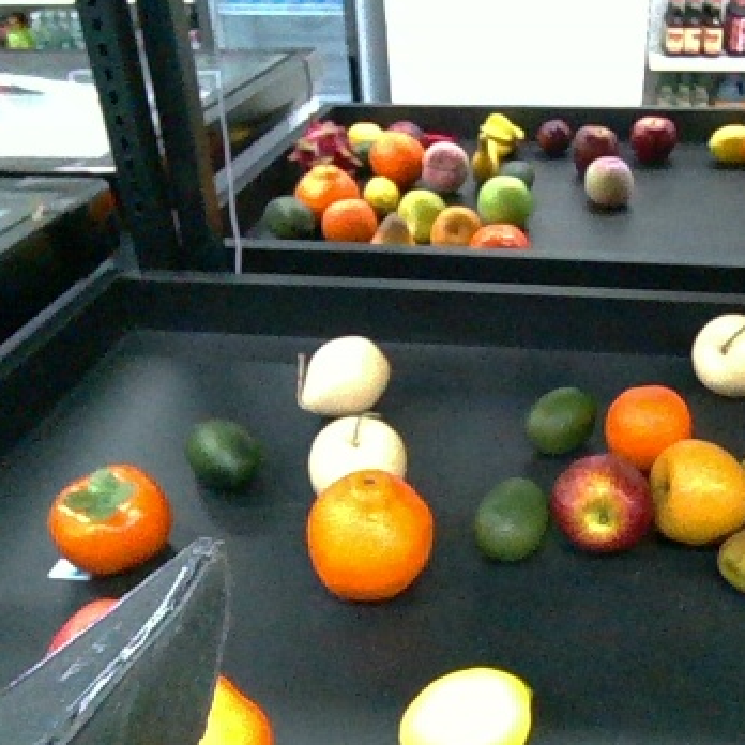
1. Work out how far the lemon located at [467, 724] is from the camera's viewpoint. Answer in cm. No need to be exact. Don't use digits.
fifty centimetres
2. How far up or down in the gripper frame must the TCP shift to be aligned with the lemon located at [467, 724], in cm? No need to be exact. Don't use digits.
down thirty-five centimetres
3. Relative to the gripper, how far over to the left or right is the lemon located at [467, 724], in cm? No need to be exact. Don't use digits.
left three centimetres
